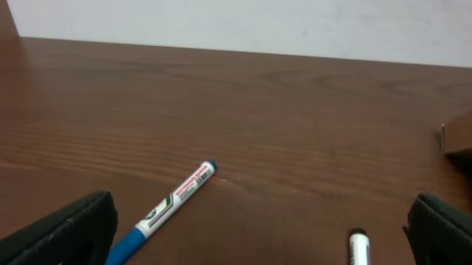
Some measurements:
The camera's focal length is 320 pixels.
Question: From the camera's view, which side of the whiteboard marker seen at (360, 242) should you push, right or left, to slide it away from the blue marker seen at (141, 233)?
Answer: Left

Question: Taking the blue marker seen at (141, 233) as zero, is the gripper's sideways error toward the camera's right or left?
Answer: Right

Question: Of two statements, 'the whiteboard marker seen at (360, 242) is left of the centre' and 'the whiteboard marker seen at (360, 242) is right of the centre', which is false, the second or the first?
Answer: The first

